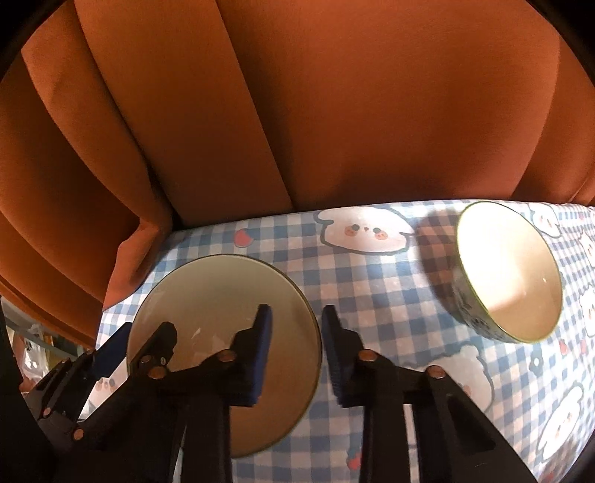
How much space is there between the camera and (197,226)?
263mm

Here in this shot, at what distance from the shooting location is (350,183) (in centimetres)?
22.8

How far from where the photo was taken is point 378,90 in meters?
0.14

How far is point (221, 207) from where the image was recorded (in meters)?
0.23

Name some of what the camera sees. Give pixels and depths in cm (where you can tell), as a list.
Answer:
- pale plate (223, 293): 14.5 cm
- patterned bowl (509, 271)

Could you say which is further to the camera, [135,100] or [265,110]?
[265,110]

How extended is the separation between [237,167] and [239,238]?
83 mm

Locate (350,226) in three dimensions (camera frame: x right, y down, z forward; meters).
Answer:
(0.058, -0.030, 0.235)

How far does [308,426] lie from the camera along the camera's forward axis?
13.6 centimetres

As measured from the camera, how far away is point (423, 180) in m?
0.22

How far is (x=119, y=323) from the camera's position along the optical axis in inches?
7.90

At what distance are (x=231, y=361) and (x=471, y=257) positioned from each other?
0.643 feet

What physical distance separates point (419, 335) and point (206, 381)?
16.8cm

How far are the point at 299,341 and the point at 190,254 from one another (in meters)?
0.18

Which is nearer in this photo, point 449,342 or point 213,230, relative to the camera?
point 449,342

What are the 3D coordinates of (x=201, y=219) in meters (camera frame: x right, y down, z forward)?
(-0.109, -0.042, 0.248)

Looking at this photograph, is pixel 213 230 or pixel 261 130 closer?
pixel 261 130

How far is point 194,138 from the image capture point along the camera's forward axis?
15.0 cm
